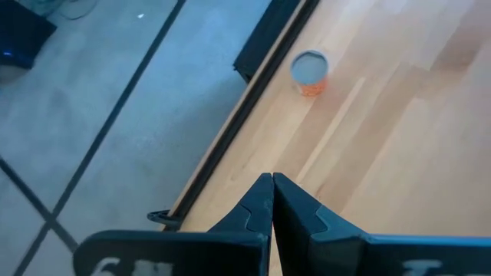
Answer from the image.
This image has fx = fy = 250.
[request] open gripper how much for the orange-sided can at [310, 70]? Report lengths in m. Digits only.
[reply] 0.061
[request] Report the depth value at the orange-sided can at [310, 70]. Report lengths in m. Digits only.
[reply] 0.432
